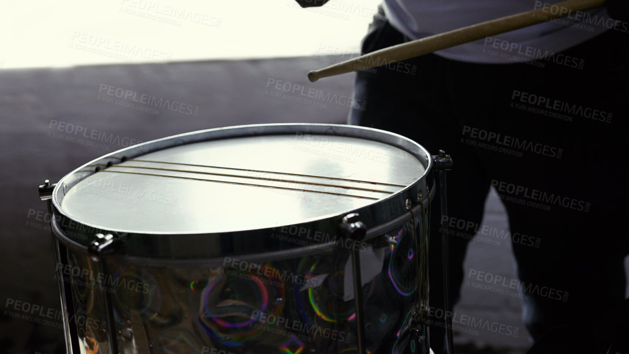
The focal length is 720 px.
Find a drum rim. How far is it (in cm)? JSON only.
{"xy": [237, 238], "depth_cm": 55.8}
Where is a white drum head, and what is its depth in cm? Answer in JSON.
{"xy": [242, 185], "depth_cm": 70.5}
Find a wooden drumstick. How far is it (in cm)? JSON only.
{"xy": [462, 37], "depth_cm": 72.2}
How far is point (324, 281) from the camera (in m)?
0.582
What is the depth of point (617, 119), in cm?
81.0
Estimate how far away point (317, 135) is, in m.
0.847
